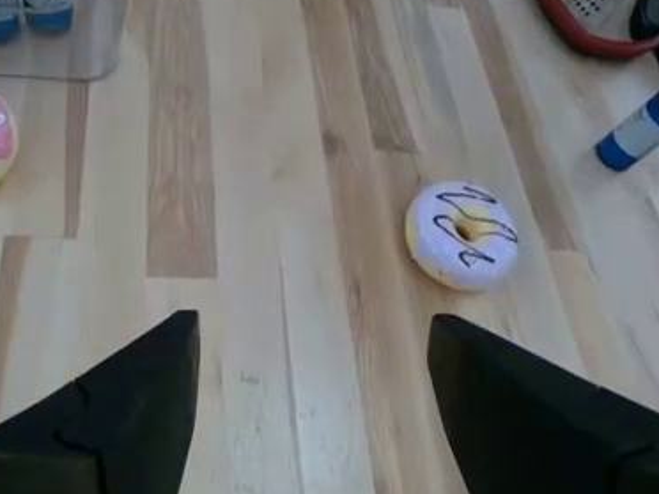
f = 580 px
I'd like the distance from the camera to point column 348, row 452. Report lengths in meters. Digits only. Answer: 0.350
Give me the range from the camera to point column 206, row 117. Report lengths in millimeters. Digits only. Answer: 429
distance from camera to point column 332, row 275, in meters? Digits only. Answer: 0.402
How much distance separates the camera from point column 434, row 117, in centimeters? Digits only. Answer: 50.8
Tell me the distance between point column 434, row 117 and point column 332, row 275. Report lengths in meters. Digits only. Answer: 0.191
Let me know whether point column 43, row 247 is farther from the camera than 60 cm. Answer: nope
